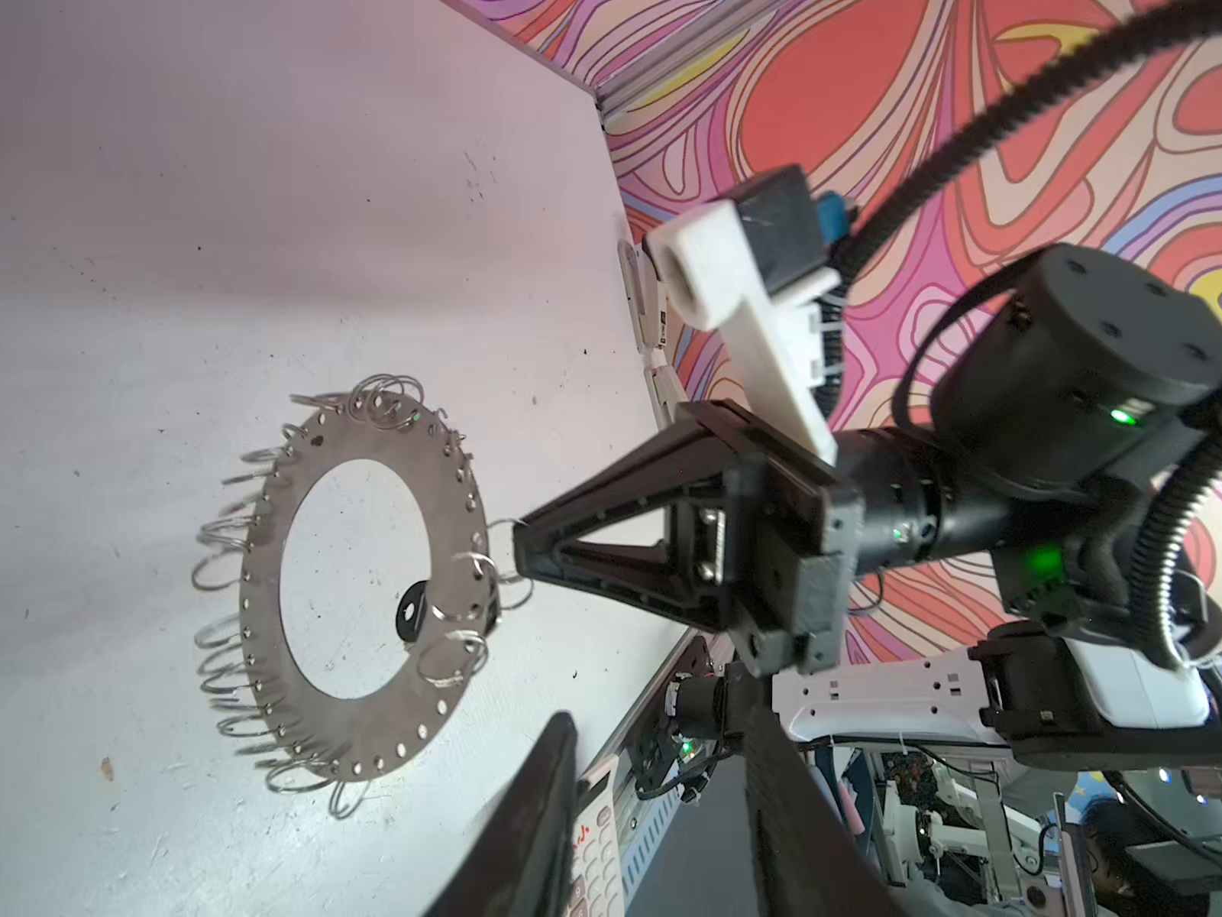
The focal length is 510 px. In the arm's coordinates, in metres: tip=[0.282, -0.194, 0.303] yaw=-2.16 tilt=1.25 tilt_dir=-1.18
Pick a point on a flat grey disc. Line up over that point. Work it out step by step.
Flat grey disc: at (371, 734)
Going straight down, the gripper lands at: (107, 724)
Error right in the image ~ 0.126 m
Error up in the image ~ -0.008 m
Image right, in the arm's axes = (cos(yaw), sin(yaw)) = (cos(-2.16), sin(-2.16)) = (-0.556, -0.831)
Image up, in the arm's axes = (-sin(yaw), cos(yaw)) = (0.831, -0.556)
Move = error right * image right + error up * image up = 0.126 * (-0.556, -0.831) + (-0.008) * (0.831, -0.556) = (-0.077, -0.100) m
Target = tip + move = (0.282, -0.194) + (-0.077, -0.100) = (0.205, -0.294) m
Length of the move = sqrt((-0.077)**2 + (-0.100)**2) = 0.126 m
Lined up before the move (within 0.02 m)? 0.126 >= 0.02, so no
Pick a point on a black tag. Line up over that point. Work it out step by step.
Black tag: at (412, 610)
Going straight down, the gripper lands at: (107, 724)
Error right in the image ~ 0.136 m
Error up in the image ~ 0.065 m
Image right, in the arm's axes = (cos(yaw), sin(yaw)) = (cos(-2.16), sin(-2.16)) = (-0.556, -0.831)
Image up, in the arm's axes = (-sin(yaw), cos(yaw)) = (0.831, -0.556)
Move = error right * image right + error up * image up = 0.136 * (-0.556, -0.831) + 0.065 * (0.831, -0.556) = (-0.022, -0.149) m
Target = tip + move = (0.282, -0.194) + (-0.022, -0.149) = (0.260, -0.343) m
Length of the move = sqrt((-0.022)**2 + (-0.149)**2) = 0.151 m
Lined up before the move (within 0.02 m)? 0.151 >= 0.02, so no
